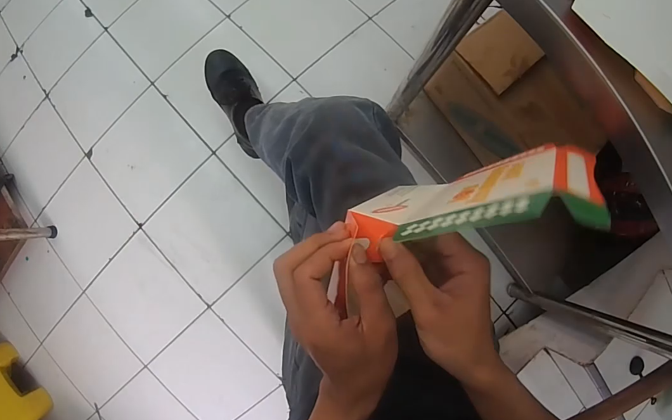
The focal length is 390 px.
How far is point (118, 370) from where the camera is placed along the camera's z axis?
0.996m

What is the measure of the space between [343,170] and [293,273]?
0.140 metres

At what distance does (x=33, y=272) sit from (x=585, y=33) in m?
1.449

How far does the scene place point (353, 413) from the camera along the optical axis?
0.278 metres

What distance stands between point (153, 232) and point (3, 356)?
32.22 inches

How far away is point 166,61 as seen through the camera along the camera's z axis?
1.012 metres

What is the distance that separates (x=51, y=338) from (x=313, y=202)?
46.53 inches

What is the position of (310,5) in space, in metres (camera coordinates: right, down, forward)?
(-0.069, -0.613, 1.052)

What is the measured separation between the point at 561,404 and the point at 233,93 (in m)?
1.091

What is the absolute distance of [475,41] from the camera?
0.654m

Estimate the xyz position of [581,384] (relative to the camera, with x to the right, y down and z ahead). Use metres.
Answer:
(0.639, 0.443, 0.782)

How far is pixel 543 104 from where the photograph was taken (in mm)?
662

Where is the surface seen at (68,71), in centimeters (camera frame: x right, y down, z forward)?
(-88.0, -46.7, 100.6)

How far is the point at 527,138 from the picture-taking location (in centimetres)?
66.8

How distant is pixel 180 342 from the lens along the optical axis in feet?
3.273

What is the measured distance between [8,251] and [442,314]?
45.73 inches

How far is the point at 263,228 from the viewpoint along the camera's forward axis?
989mm

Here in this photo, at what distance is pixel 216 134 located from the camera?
101.0 centimetres
